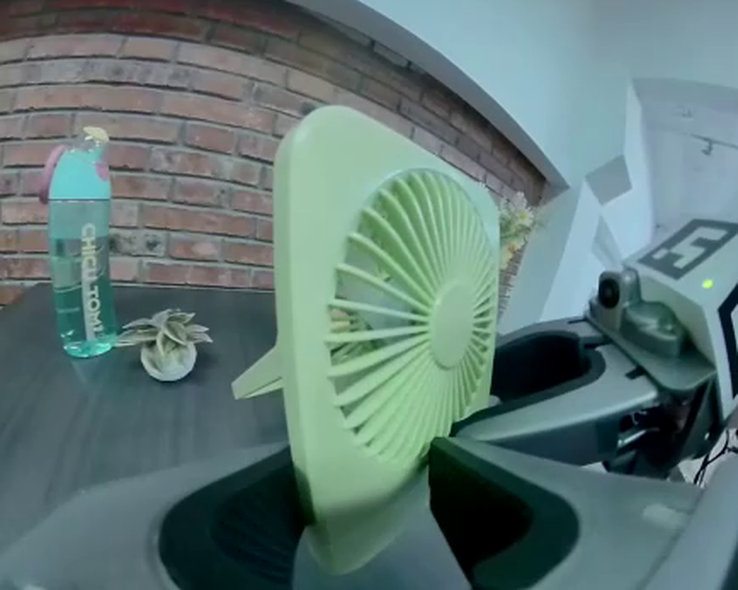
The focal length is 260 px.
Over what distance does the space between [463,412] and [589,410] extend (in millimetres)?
54

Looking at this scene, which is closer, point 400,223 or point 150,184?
point 400,223

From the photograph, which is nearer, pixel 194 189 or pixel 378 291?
pixel 378 291

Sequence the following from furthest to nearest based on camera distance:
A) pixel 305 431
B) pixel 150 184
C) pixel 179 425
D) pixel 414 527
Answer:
pixel 150 184 → pixel 179 425 → pixel 414 527 → pixel 305 431

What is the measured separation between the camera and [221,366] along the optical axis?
30.7 cm

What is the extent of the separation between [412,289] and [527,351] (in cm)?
12.6

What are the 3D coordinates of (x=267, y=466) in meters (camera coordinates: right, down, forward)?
(-0.029, 0.047, 0.060)

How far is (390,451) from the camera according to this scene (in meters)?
0.08

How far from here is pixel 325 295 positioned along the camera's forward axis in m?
0.06

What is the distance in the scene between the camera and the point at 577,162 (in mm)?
935

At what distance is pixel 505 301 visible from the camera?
1.22 meters

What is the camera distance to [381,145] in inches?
2.89

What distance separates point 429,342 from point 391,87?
772 mm

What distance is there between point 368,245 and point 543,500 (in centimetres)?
7.6

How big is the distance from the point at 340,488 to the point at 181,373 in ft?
0.90

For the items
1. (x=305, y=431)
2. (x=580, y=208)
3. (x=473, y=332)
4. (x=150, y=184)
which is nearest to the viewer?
(x=305, y=431)

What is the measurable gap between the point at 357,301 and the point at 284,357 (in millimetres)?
25

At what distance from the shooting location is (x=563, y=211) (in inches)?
39.90

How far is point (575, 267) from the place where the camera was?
113.3cm

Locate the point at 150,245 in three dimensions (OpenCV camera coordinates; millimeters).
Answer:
(-468, -112, 457)

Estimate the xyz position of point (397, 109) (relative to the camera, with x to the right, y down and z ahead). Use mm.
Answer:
(74, -513, 629)

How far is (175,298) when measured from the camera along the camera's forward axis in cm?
45.9

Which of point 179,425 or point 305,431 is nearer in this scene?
point 305,431
